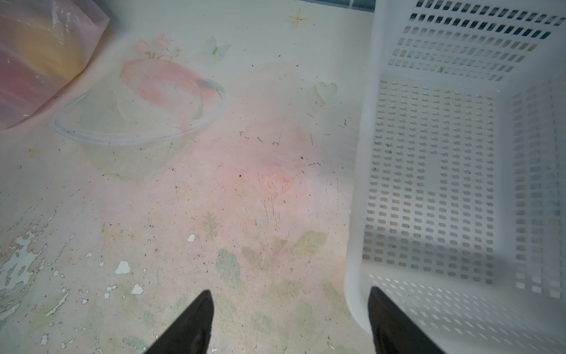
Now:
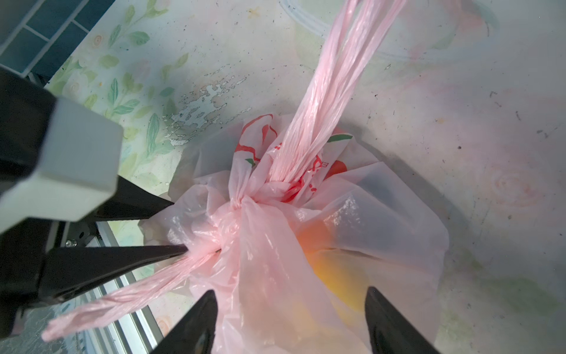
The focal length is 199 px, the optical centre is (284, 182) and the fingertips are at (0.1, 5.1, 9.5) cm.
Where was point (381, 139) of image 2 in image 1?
[191, 197]
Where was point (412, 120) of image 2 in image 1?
[204, 173]
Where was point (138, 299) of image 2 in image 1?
out of view
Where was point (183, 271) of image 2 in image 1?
out of view
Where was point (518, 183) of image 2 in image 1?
[278, 179]
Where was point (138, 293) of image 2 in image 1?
out of view
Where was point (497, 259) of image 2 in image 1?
[290, 230]
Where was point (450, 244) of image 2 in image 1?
[265, 239]
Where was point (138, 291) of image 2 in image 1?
out of view
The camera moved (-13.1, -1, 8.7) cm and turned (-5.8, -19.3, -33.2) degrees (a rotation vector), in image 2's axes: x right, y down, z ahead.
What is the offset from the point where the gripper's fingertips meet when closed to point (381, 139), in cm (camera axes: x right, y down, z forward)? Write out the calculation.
Same point in image 1: (191, 197)
Lens distortion: small
With the camera's turn undone = (191, 197) rotated by (5.8, 19.3, 33.2) degrees = (272, 146)
Disparity in x = 272 - 381 = -109 px
Pixels from centre = 272 - 284 = -12 px
Depth = (focal length * move right - pixels from centre * move ahead) / disparity = (199 * (-13.1) - (-12) * 8.7) / (-109) = (-2606.9 - (-104.4)) / (-109) = -2502.5 / (-109) = 23.0 cm
Right of the camera: about 11.2 cm
Down from the camera: about -4.7 cm
Offset = (right, down, depth) - fingertips = (11.2, -4.7, 23.0) - (0.1, 5.1, 9.5) = (11.1, -9.8, 13.5) cm
If I closed now, would that point be between the fingertips? no
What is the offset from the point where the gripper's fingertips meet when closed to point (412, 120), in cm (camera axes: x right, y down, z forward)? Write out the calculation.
Same point in image 1: (204, 173)
Lens distortion: small
With the camera's turn undone = (204, 173) rotated by (5.8, 19.3, 33.2) degrees = (293, 133)
Disparity in x = 293 - 412 = -119 px
Pixels from centre = 293 - 284 = 9 px
Depth = (focal length * move right - pixels from centre * move ahead) / disparity = (199 * (-13.1) - 9 * 8.7) / (-119) = (-2606.9 - 78.3) / (-119) = -2685.2 / (-119) = 22.6 cm
Right of the camera: about 14.6 cm
Down from the camera: about -6.6 cm
Offset = (right, down, depth) - fingertips = (14.6, -6.6, 22.6) - (0.1, 5.1, 9.5) = (14.5, -11.7, 13.1) cm
If I closed now, would that point be between the fingertips? no
